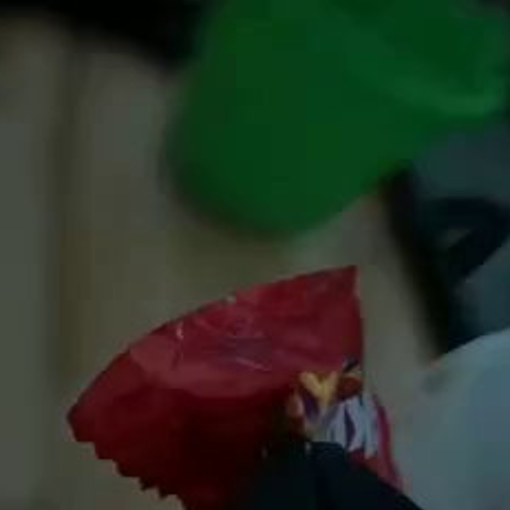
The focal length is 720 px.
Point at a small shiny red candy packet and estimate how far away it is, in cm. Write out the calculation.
Pixel: (243, 376)
Edges: (101, 455), (360, 375)
Size in pixels = sqrt((360 - 101)**2 + (455 - 375)**2) = 271 px
Real size ~ 4.6 cm
Depth = focal length * real size / size in pixels = 720 * 4.6 / 271 = 12.2 cm
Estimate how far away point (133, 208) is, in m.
0.376
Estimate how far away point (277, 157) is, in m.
0.360
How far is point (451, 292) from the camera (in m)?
0.467
